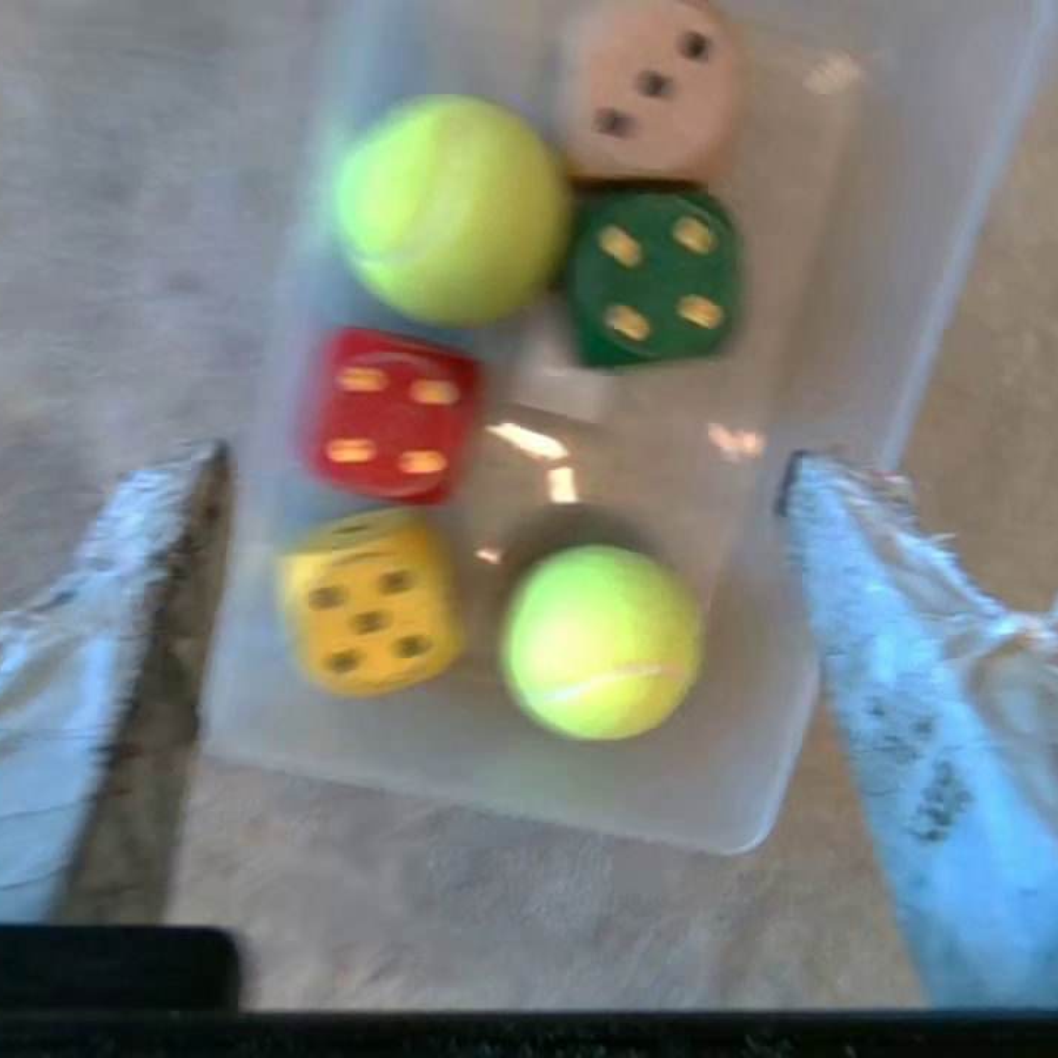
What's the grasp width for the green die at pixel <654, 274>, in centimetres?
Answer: Close to 5.6 centimetres.
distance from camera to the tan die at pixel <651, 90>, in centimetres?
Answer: The tan die at pixel <651, 90> sits about 27.6 centimetres away.
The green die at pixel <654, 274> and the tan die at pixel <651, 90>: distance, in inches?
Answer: 2.1 inches or so.
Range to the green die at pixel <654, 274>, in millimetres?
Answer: 284 millimetres from the camera.
